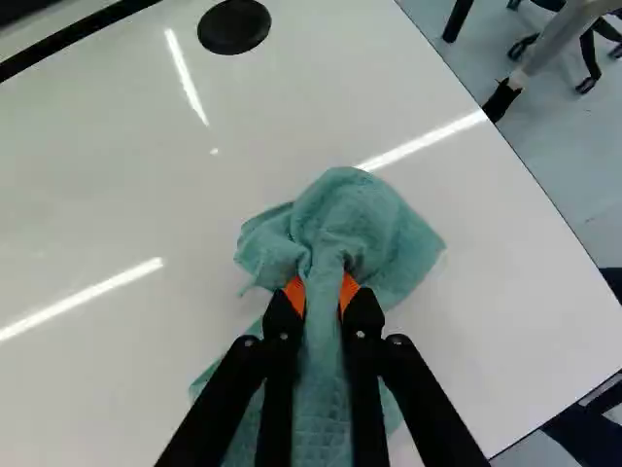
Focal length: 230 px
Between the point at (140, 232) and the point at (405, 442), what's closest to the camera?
point at (405, 442)
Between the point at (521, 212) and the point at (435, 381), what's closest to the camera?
point at (435, 381)
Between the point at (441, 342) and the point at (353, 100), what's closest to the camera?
point at (441, 342)
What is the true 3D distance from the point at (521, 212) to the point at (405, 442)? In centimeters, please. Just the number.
22.8
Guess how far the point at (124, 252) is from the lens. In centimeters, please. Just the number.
22.0
